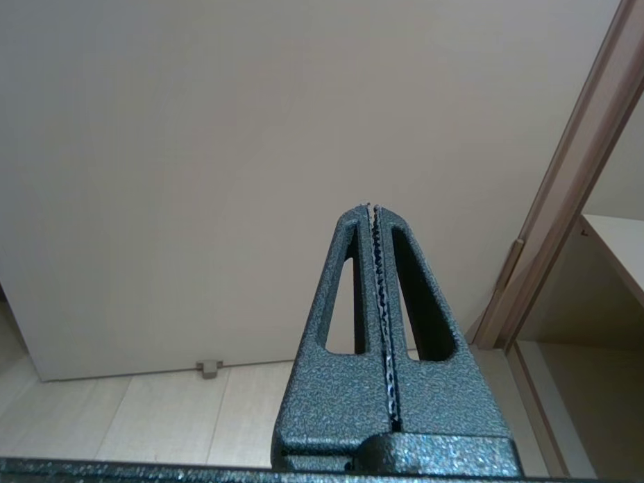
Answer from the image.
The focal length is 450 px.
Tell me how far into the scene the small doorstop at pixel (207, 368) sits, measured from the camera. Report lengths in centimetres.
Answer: about 88.8 centimetres
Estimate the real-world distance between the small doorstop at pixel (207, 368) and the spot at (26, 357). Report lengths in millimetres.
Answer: about 394 millimetres
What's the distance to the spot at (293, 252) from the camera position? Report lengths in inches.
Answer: about 29.9 inches
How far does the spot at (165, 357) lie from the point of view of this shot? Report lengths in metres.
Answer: about 0.877 metres
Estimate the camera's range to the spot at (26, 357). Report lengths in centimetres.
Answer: about 93.5 centimetres
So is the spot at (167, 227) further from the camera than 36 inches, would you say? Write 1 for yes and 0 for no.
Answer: 0
